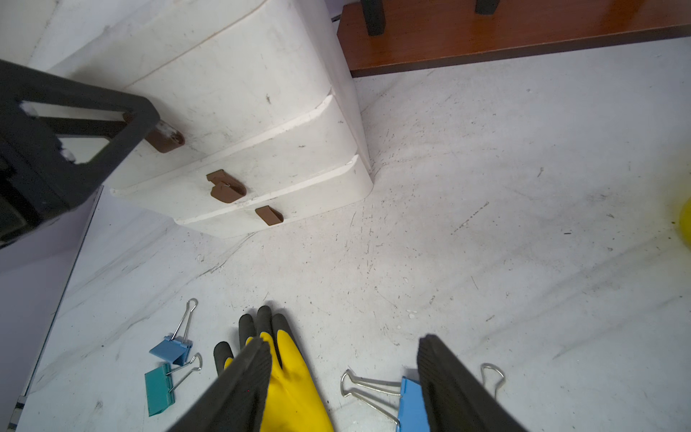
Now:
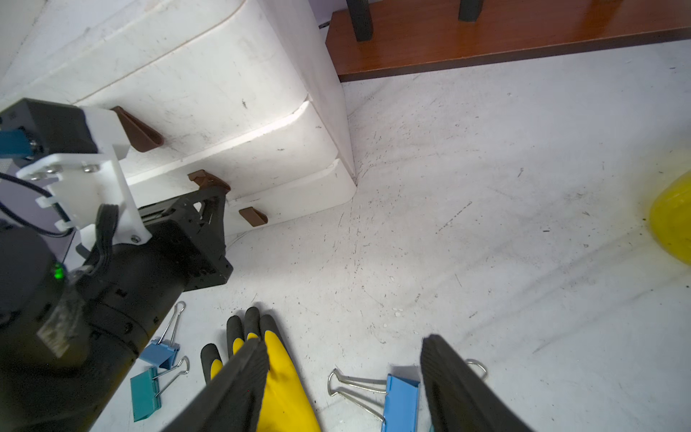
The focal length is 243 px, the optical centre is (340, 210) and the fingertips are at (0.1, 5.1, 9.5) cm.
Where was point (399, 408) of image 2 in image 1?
[413, 411]
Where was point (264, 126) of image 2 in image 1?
[286, 122]
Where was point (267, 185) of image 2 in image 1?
[286, 183]
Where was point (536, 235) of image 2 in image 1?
[556, 237]
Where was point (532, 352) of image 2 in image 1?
[552, 358]
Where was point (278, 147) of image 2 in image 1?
[299, 144]
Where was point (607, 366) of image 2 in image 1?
[632, 374]
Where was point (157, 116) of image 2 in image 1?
[179, 114]
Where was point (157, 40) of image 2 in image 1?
[184, 33]
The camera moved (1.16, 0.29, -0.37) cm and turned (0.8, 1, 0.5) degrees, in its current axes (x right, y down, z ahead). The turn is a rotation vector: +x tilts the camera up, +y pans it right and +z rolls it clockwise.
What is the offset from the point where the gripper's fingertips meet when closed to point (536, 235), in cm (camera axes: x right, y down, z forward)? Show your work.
In image 1: (556, 237)
Lens distortion: small, but non-square pixels can throw off triangulation
Estimated depth ~ 25.5 cm
Right of the camera ~ 20.6 cm
Down from the camera ~ 2.4 cm
Offset = (right, down, depth) - fingertips = (20.6, 2.4, 25.5) - (0.1, 5.1, 9.5) = (20.5, -2.7, 16.0) cm
Between the fingers? no
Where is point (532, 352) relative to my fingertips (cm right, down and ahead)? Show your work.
In image 1: (552, 358)
Lens distortion: small
With the camera's turn undone = (552, 358) rotated by (-0.8, -1, -0.5) degrees = (548, 359)
Disparity in x = 548 - 532 = 16 px
Pixels from centre = 548 - 340 = 208 px
Depth = (focal length * move right - pixels from centre * move ahead) / disparity = (243 * 1.16 - 208 * (-0.37)) / 16 = (281.88 - (-76.96)) / 16 = 358.84 / 16 = 22.4 cm
Right of the camera ~ 17.8 cm
Down from the camera ~ 12.3 cm
Offset = (right, down, depth) - fingertips = (17.8, 12.3, 22.4) - (0.1, 5.1, 9.5) = (17.7, 7.2, 12.9) cm
Between the fingers? no
